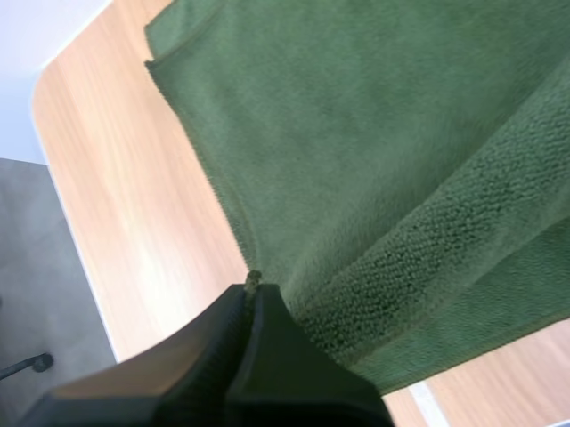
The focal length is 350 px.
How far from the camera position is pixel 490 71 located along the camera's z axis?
20.7cm

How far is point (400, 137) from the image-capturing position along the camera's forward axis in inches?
8.78

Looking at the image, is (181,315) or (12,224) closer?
(181,315)

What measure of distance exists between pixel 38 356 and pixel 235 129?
151.1 centimetres

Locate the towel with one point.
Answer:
[374,178]

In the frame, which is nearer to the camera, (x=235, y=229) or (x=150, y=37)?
(x=235, y=229)

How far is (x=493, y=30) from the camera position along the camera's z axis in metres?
0.210

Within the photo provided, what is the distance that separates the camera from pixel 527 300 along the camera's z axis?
0.198m

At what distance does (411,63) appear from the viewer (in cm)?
22.6

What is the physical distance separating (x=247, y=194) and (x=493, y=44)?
0.619ft

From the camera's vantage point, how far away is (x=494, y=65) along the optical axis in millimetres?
207

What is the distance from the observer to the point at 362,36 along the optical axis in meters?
0.239

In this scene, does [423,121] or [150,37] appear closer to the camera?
[423,121]

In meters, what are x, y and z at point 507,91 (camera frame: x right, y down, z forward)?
(0.128, -0.071, 0.202)

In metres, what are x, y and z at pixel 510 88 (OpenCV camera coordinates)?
(0.129, -0.072, 0.201)

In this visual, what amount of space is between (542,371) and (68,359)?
1541mm

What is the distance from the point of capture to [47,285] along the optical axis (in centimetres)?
133.9

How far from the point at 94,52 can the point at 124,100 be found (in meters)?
0.066
